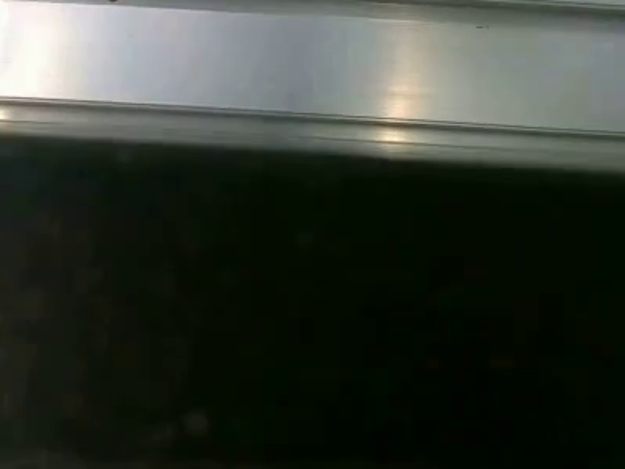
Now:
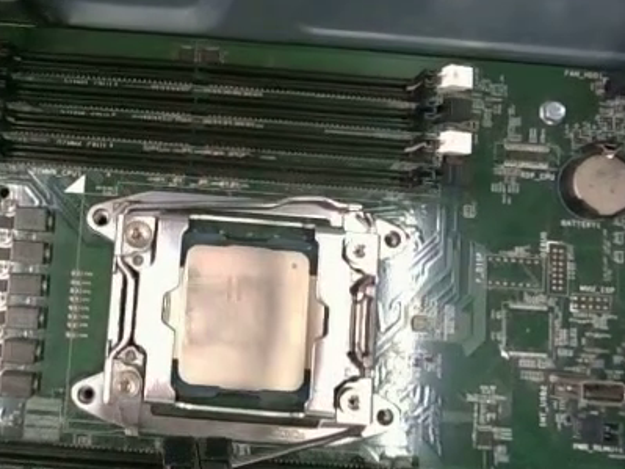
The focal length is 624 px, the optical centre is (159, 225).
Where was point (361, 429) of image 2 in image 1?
out of view
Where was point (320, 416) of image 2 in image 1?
out of view
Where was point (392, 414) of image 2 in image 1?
out of view
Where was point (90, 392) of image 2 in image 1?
out of view
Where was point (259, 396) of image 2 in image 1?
out of view
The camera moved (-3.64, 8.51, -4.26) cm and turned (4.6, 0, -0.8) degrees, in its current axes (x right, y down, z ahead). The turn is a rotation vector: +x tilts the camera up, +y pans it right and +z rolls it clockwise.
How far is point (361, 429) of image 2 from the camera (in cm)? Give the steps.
Match in image 1: out of view, so can't triangulate
Depth by eye ≈ 19.1 cm
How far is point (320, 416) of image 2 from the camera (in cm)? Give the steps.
Match in image 1: out of view, so can't triangulate
Depth by eye ≈ 18.9 cm
